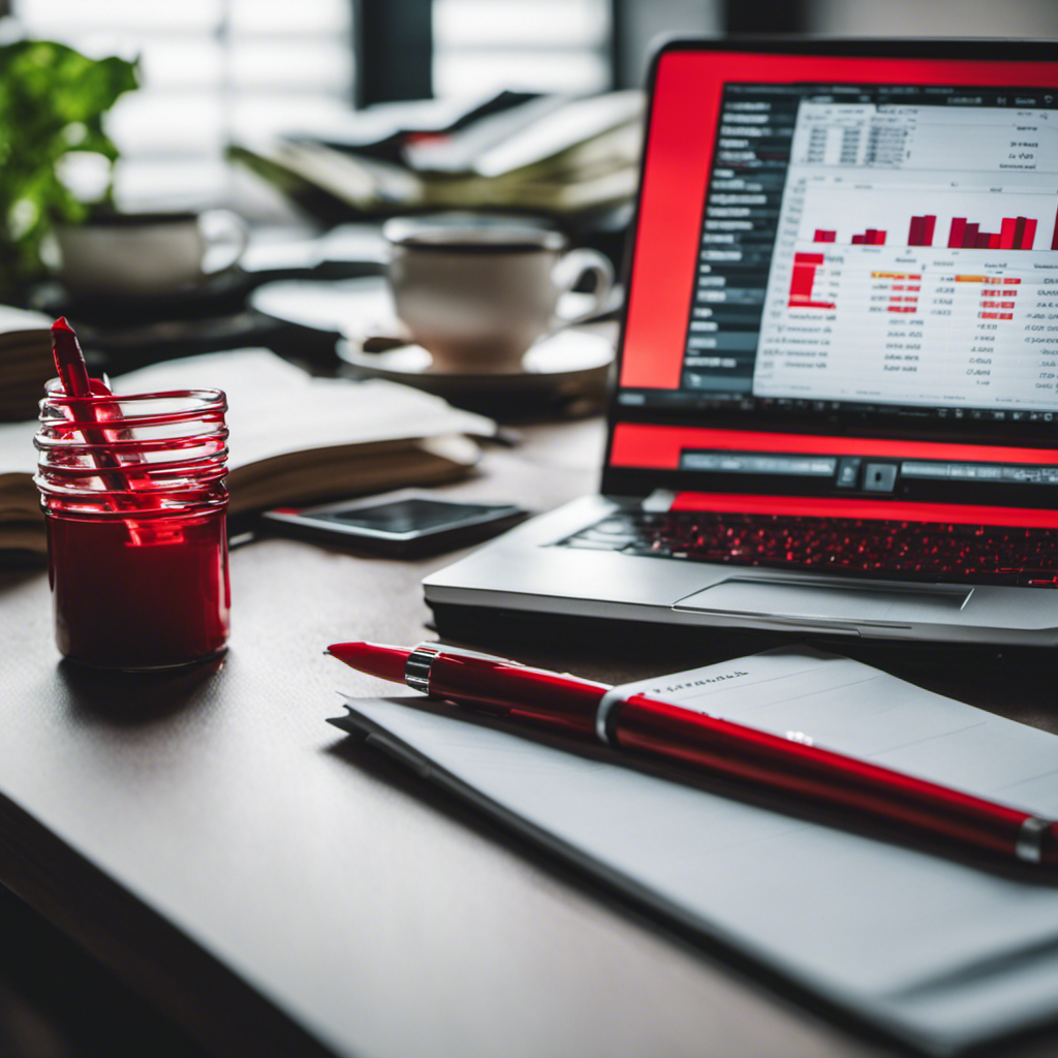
> the glass jar broader than 3 cm
(A) No
(B) Yes
B
> Which is physically bigger? the laptop trackpad or the white saucer @ [522, 385]
(A) the laptop trackpad
(B) the white saucer
B
> How long is it, the white coffee cup @ [486, 287]?
(A) 5.4 cm
(B) 24.2 cm
(C) 11.4 cm
(D) 51.2 cm
C
> please estimate depth for the glass jar
(A) 99.2 cm
(B) 63.0 cm
B
> What width must the gripper clear to close on the white coffee cup @ [486, 287]?
(A) 7.8 cm
(B) 13.4 cm
A
> Report the depth value at the laptop trackpad.
(A) 99.3 cm
(B) 42.3 cm
(C) 152.1 cm
(D) 64.8 cm
D
> How big is the glass jar along its longest side?
(A) 19.0 cm
(B) 9.4 cm
(C) 38.4 cm
B
